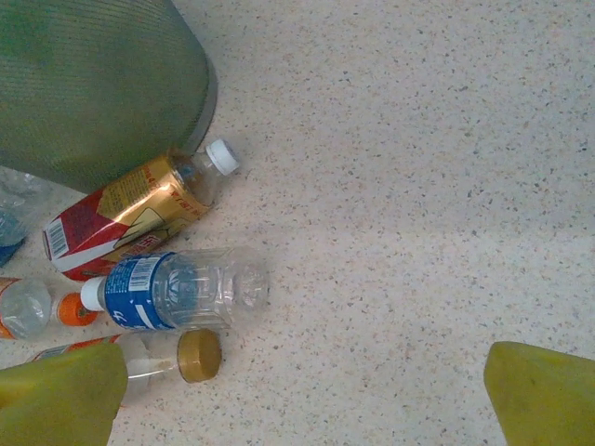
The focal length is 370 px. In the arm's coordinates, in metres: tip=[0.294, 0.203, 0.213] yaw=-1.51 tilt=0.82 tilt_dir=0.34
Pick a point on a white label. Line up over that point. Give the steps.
White label: at (54, 231)
Spot straight below the gripper: (378, 351)
Error right in the image ≈ -0.266 m
Error up in the image ≈ 0.098 m
Image right, in the arm's axes = (cos(yaw), sin(yaw)) = (cos(-1.51), sin(-1.51)) = (0.061, -0.998)
Image up, in the arm's axes = (-sin(yaw), cos(yaw)) = (0.998, 0.061)
Move = error right × image right + error up × image up = -0.266 × (0.061, -0.998) + 0.098 × (0.998, 0.061) = (0.082, 0.271) m
New position = tip + move = (0.294, 0.203) + (0.082, 0.271) = (0.376, 0.474) m
Length of the move = √(0.082² + 0.271²) = 0.283 m
Lined up before the move (within 0.02 m)? 0.283 ≥ 0.02, so no
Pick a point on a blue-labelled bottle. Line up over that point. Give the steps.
Blue-labelled bottle: at (209, 288)
Spot straight below the gripper: (378, 351)
Error right in the image ≈ -0.109 m
Error up in the image ≈ 0.043 m
Image right, in the arm's axes = (cos(yaw), sin(yaw)) = (cos(-1.51), sin(-1.51)) = (0.061, -0.998)
Image up, in the arm's axes = (-sin(yaw), cos(yaw)) = (0.998, 0.061)
Move = error right × image right + error up × image up = -0.109 × (0.061, -0.998) + 0.043 × (0.998, 0.061) = (0.036, 0.111) m
New position = tip + move = (0.294, 0.203) + (0.036, 0.111) = (0.330, 0.314) m
Length of the move = √(0.036² + 0.111²) = 0.117 m
Lined up before the move (within 0.02 m)? 0.117 ≥ 0.02, so no
